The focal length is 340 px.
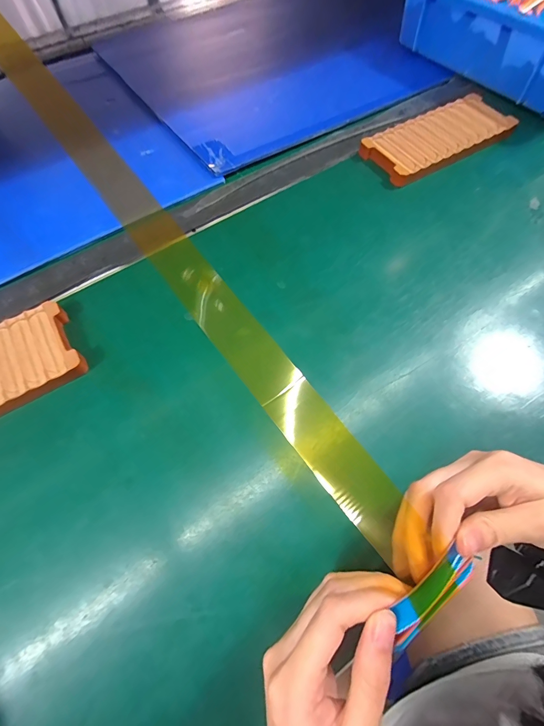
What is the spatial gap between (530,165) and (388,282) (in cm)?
24.0

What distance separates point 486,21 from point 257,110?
281 millimetres

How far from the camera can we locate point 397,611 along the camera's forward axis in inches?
6.11

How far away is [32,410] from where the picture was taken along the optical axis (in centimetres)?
25.6

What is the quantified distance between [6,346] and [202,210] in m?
0.221

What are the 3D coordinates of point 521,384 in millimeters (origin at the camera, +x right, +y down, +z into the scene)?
(198, 17, 270)

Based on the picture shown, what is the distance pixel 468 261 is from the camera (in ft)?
1.049

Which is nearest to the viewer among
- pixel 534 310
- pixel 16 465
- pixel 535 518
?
pixel 535 518

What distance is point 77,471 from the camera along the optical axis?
0.241 m

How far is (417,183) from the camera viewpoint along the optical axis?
0.359 m

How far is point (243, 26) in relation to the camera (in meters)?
0.544

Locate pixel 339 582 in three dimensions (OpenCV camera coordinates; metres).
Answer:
(0.034, 0.110, 0.171)

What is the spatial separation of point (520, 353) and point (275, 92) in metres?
0.434

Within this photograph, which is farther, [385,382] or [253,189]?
[253,189]

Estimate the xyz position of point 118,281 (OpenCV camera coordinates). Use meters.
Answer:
(-0.139, -0.074, 0.308)

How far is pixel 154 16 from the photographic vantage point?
57.9cm

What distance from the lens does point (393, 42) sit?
1.618ft

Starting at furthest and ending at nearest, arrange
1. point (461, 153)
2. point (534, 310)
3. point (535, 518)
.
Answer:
1. point (461, 153)
2. point (534, 310)
3. point (535, 518)

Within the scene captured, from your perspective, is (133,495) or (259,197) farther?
(259,197)

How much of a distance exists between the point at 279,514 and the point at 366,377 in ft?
0.398

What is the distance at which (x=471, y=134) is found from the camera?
38.6 centimetres

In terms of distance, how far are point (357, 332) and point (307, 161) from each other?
23.2 centimetres

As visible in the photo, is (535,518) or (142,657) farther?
(142,657)
